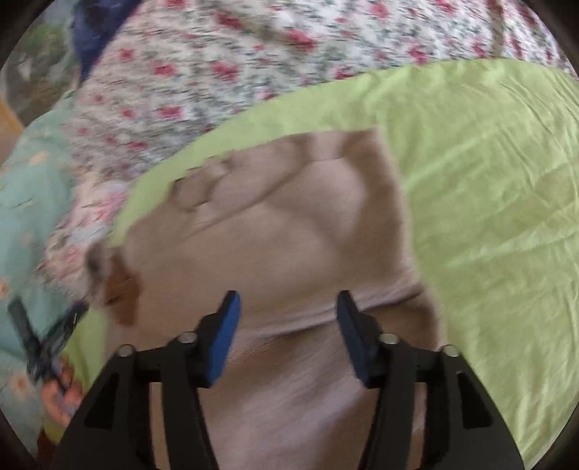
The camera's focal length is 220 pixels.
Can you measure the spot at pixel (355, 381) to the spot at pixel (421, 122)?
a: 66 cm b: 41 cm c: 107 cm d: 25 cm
d: 25 cm
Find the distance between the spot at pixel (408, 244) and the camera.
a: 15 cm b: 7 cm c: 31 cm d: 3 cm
a: 15 cm
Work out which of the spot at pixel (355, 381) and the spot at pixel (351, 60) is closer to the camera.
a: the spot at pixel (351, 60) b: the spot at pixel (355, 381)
b: the spot at pixel (355, 381)
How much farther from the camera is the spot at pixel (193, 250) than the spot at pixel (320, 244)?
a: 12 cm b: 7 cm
b: 7 cm
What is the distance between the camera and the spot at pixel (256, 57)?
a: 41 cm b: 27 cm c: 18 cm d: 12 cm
b: 27 cm
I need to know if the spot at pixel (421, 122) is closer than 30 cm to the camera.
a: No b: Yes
b: Yes
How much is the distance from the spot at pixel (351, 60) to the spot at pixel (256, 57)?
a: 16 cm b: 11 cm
a: 16 cm
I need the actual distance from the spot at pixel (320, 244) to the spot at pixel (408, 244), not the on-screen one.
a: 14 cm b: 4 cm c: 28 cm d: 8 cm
d: 8 cm
